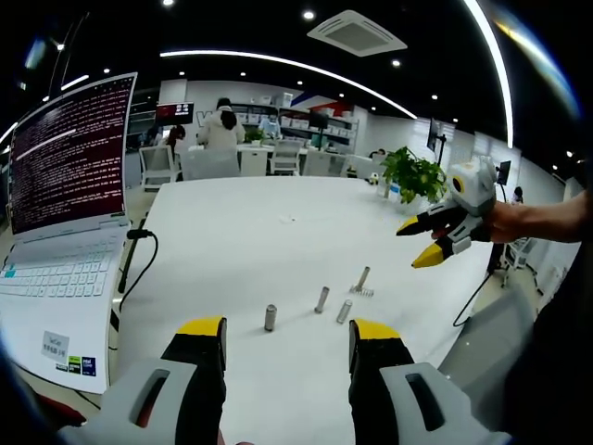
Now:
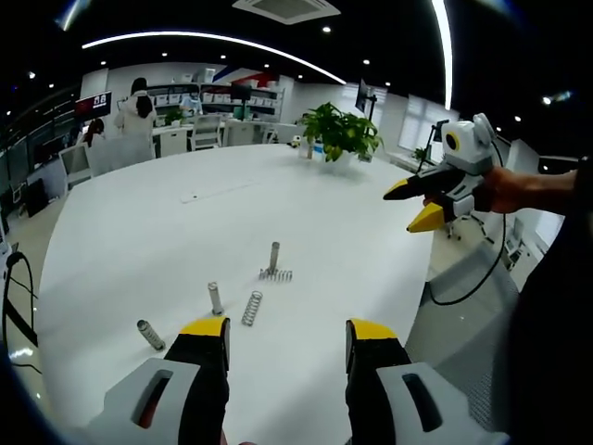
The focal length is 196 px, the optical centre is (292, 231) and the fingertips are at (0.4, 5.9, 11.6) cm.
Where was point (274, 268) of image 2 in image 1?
[361, 286]
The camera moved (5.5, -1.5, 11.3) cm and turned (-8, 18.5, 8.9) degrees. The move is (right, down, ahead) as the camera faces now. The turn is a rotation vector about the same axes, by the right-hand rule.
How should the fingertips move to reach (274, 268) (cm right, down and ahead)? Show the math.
Same point in image 1: (361, 286)
Lens distortion: too large to triangulate
Depth by eye ~ 31.2 cm
Right of the camera = (x - centre x) * depth / focal length = (274 - 292) * 31.2 / 196 = -2.9 cm
Down from the camera = (y - centre y) * depth / focal length = (268 - 231) * 31.2 / 196 = 5.9 cm
Offset = (right, down, depth) - fingertips = (-2.9, 5.9, 31.2) - (0.4, 5.9, 11.6) = (-3.3, 0.0, 19.6) cm
Between the fingers? no
